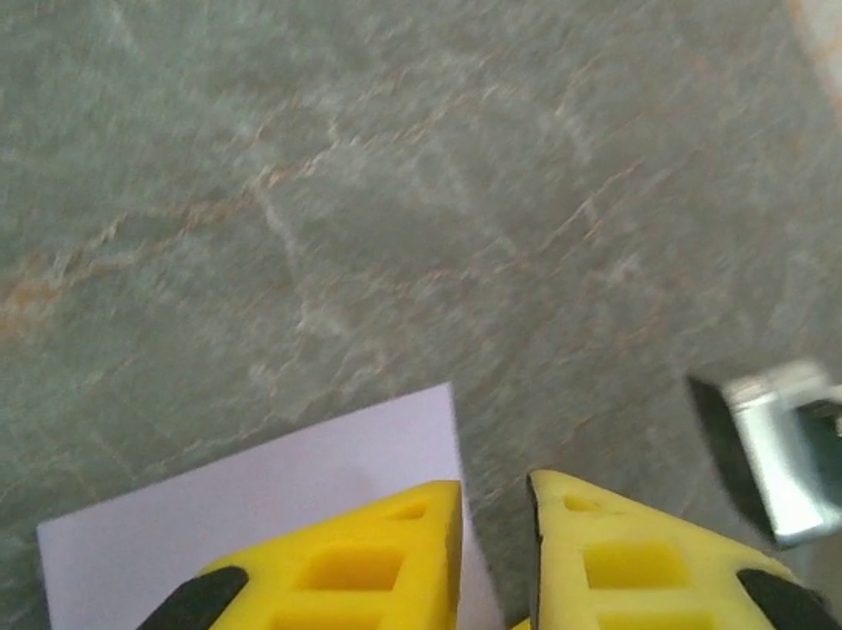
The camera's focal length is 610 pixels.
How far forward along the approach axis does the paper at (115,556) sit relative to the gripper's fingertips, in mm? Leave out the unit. 18
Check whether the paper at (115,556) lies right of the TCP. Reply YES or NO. NO
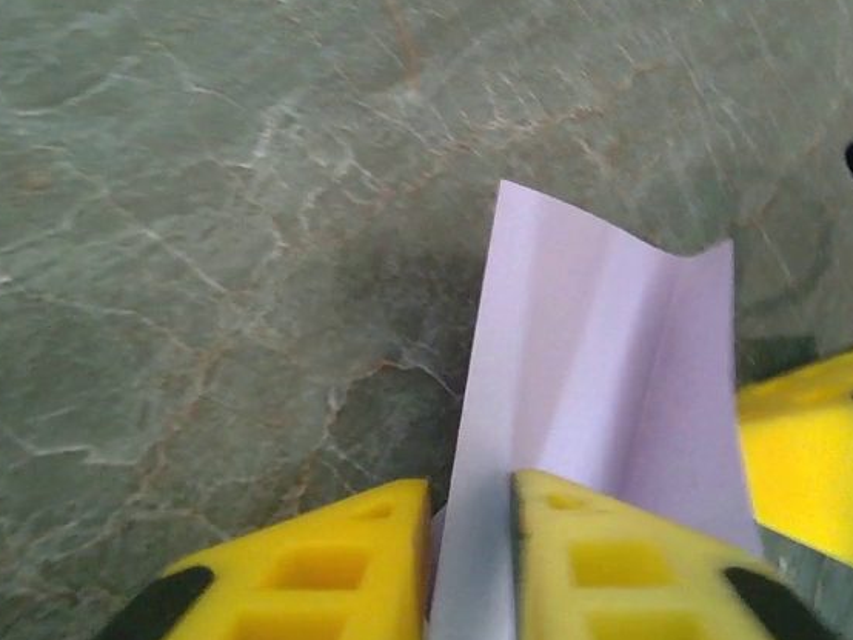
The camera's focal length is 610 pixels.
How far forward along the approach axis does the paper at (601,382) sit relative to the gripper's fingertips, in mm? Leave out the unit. 42
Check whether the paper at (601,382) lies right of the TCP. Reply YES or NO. YES
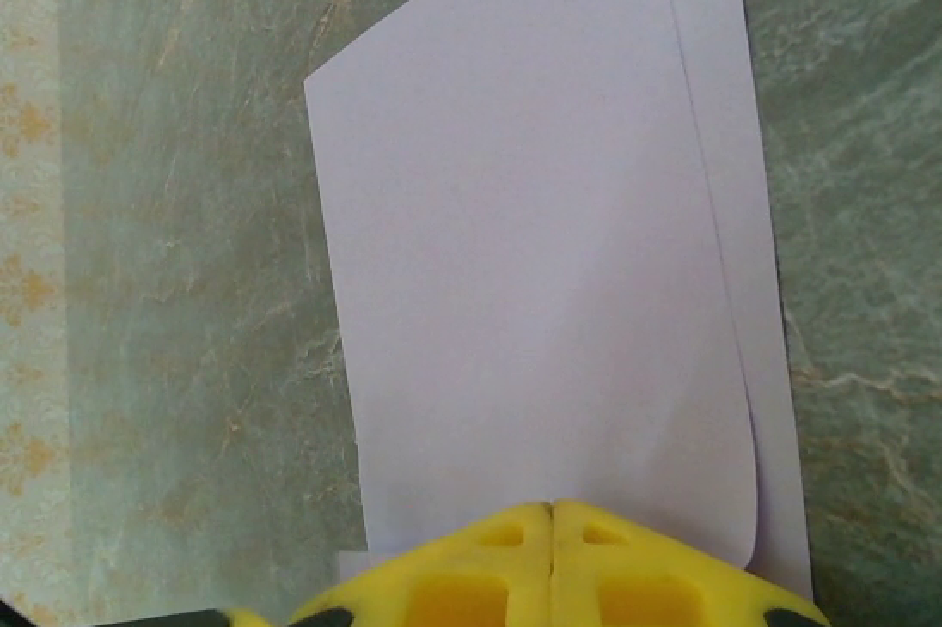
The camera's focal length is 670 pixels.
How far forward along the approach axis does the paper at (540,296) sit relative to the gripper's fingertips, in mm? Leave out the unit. 25
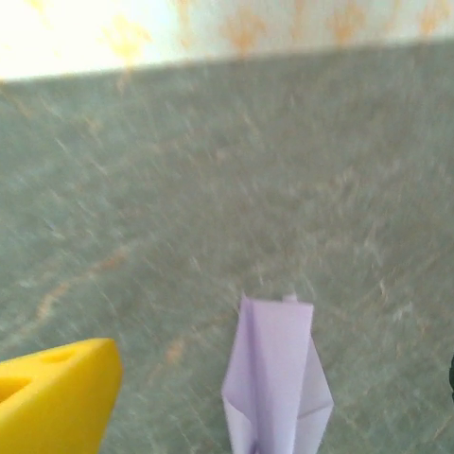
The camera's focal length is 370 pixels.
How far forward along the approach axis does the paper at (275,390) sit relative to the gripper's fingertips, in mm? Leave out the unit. 121
